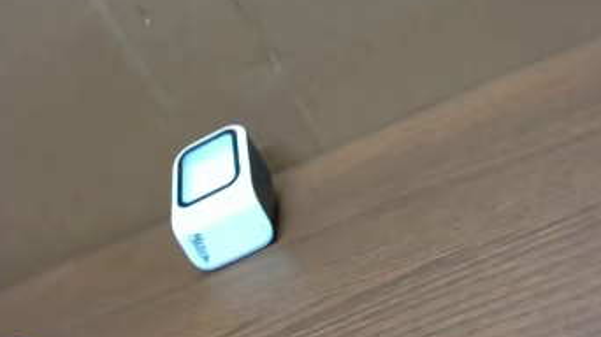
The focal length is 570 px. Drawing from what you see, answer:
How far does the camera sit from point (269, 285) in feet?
1.609

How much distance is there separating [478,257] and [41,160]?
1.927 ft

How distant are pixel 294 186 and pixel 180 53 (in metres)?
0.197

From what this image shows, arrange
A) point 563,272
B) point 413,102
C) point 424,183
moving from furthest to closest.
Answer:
point 413,102 → point 424,183 → point 563,272

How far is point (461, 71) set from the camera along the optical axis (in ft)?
1.984

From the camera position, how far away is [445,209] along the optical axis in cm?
45.1

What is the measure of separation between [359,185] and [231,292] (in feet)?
0.523

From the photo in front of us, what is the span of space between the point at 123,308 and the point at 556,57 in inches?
20.31

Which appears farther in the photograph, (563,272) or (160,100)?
(160,100)

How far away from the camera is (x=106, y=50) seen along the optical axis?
0.654m

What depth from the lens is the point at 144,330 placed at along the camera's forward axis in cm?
53.7

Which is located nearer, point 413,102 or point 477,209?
point 477,209

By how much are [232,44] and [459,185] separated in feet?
0.986

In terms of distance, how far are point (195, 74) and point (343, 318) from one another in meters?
0.360

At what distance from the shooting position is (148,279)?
24.72 inches

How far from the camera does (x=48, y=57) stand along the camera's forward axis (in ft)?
2.197

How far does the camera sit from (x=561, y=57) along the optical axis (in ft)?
1.861

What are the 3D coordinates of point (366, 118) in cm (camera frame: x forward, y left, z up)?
(64.9, -7.6, 5.7)

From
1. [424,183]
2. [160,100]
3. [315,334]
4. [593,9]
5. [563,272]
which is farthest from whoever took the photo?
[160,100]

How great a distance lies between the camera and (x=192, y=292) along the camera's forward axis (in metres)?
0.552

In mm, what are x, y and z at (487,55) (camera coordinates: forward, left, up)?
(592, -197, 119)

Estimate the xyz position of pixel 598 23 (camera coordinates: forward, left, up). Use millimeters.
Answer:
(558, -299, 145)

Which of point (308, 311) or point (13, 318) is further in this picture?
point (13, 318)
